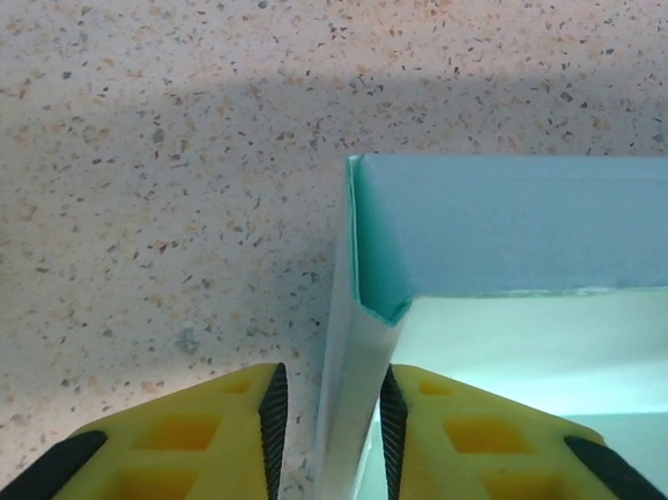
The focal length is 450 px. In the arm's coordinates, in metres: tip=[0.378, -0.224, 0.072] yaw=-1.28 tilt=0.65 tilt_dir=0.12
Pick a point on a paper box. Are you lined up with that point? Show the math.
Paper box: at (531, 280)
Where the gripper would land if it went straight down: (333, 387)
Gap right in the image ≈ 0.030 m
Gap up in the image ≈ 0.021 m
Image right, in the arm's axes = (cos(yaw), sin(yaw)) = (cos(-1.28), sin(-1.28)) = (0.287, -0.958)
Image up, in the arm's axes = (-sin(yaw), cos(yaw)) = (0.958, 0.287)
Move = gap right · image right + gap up · image up = 0.030 · (0.287, -0.958) + 0.021 · (0.958, 0.287) = (0.029, -0.023) m
Goal = tip + move = (0.378, -0.224) + (0.029, -0.023) = (0.407, -0.247) m
Length of the move = √(0.029² + (-0.023)²) = 0.037 m
Lined up (within 0.02 m)? 0.037 ≥ 0.02, so no
